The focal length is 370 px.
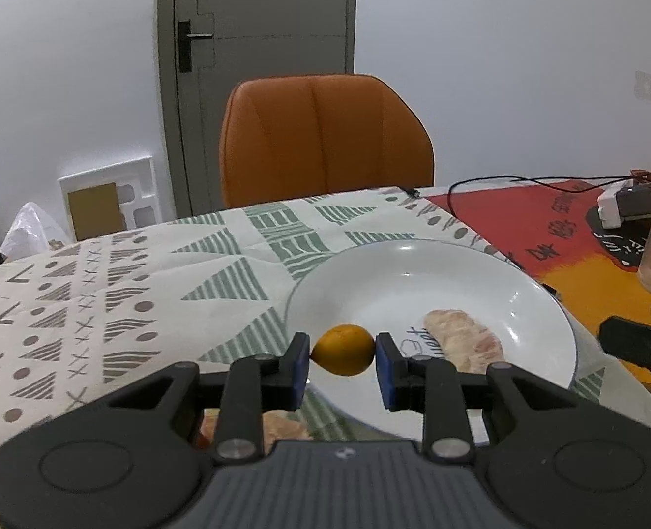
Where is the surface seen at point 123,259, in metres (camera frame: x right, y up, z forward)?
(-0.228, 0.004, 0.368)

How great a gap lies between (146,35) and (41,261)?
129.0 centimetres

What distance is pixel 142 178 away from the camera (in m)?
1.445

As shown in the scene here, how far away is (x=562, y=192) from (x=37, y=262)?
85.4 centimetres

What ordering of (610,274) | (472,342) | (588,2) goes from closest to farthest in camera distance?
(472,342) → (610,274) → (588,2)

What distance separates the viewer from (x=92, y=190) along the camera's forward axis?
1.342 meters

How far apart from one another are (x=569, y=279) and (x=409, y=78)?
112.5cm

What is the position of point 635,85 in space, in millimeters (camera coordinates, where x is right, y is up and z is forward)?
(633, 367, 477)

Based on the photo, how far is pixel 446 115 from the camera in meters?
1.101

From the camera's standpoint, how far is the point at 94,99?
1.206 m

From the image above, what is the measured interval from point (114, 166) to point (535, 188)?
154.9 centimetres

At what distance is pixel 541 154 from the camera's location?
79.2cm

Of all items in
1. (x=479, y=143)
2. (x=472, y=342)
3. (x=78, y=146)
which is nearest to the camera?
(x=472, y=342)

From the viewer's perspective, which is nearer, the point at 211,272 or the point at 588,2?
the point at 211,272

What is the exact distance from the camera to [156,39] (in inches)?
46.68

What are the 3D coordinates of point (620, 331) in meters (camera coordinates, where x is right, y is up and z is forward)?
(0.136, -0.032, 0.127)

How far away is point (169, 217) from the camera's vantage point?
5.219ft

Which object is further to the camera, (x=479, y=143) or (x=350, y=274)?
(x=479, y=143)

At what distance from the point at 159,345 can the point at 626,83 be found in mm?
905

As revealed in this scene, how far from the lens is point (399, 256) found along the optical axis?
31.5 centimetres

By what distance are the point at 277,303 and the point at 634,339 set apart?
0.848 ft

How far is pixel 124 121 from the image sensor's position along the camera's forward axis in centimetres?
131.1

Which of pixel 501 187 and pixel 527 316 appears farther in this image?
pixel 501 187
